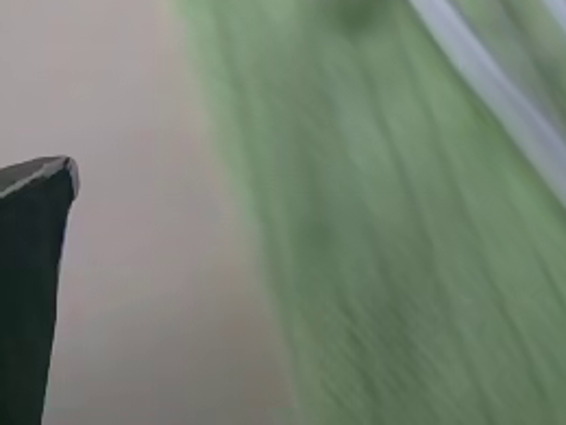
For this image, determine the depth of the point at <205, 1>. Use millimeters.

Roughly 240 mm.

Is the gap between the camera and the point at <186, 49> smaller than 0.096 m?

No.

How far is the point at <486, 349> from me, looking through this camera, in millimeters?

Roughly 202 mm.

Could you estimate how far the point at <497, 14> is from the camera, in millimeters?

Roughly 233 mm.

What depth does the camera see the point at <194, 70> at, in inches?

Roughly 9.1 in.

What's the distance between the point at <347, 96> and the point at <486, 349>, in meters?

Roughly 0.072 m.

